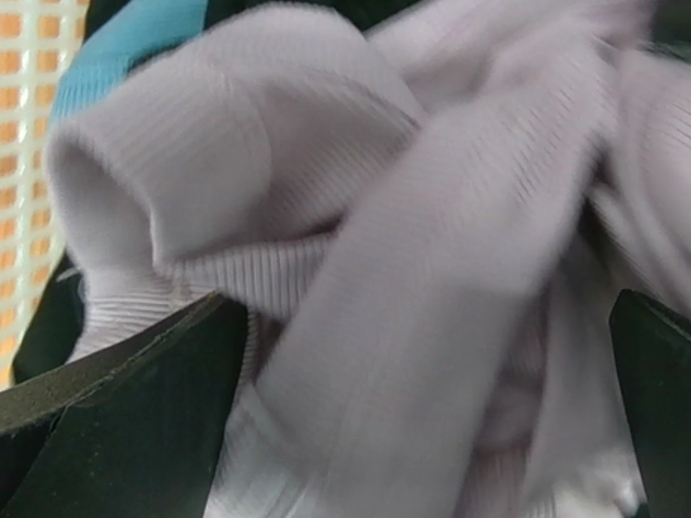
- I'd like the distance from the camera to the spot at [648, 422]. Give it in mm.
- Looks like 118 mm.
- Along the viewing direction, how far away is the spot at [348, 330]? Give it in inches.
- I'd estimate 4.8 in.
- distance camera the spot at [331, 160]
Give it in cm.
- I'd say 12.5 cm.
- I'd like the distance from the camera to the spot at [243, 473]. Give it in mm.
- It's roughly 130 mm from the lens.
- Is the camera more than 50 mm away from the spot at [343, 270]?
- yes
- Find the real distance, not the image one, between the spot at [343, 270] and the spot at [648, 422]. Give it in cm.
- About 6.4 cm, straight-line.
